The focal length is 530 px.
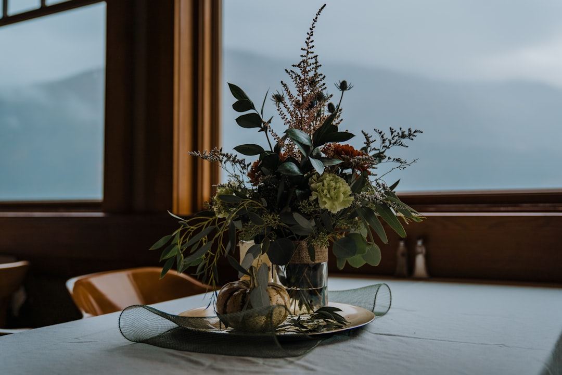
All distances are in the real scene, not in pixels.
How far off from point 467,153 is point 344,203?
1.43m

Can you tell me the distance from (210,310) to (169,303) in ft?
0.99

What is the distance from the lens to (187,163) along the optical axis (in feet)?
8.80

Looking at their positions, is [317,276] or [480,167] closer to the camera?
[317,276]

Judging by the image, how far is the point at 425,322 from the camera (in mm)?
1166

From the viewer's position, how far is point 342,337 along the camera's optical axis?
993 mm

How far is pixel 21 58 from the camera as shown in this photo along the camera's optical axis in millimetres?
3648

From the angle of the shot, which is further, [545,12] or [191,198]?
[191,198]

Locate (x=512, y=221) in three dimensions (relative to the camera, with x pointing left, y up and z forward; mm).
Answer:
(-841, -124, 1928)

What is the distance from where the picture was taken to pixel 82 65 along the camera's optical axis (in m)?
3.31

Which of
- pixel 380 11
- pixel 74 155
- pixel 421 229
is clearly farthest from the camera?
pixel 74 155

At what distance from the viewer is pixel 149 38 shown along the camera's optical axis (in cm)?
273

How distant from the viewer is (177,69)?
2652mm

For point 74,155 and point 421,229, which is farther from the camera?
point 74,155

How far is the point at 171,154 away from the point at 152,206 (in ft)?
0.93

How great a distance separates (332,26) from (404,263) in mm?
1200

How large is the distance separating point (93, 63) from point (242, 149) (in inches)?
98.5

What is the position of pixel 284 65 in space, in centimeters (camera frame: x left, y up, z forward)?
(-2, 62, 270)

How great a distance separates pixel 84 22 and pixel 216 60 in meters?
1.08

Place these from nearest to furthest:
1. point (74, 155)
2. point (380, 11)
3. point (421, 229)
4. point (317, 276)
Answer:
point (317, 276) → point (421, 229) → point (380, 11) → point (74, 155)

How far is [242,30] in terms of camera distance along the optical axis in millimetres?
2797

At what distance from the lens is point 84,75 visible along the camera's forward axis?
3.30 m

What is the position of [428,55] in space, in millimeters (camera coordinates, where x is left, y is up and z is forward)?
(-648, 577, 2330)
